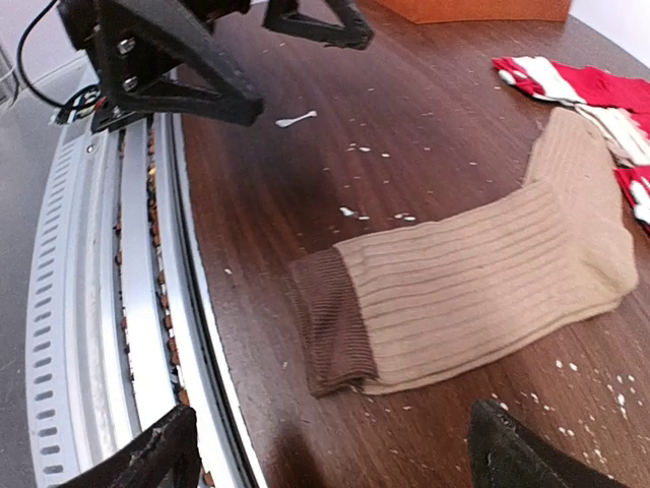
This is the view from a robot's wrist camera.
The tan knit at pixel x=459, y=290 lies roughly 10.5 centimeters from the fingertips.
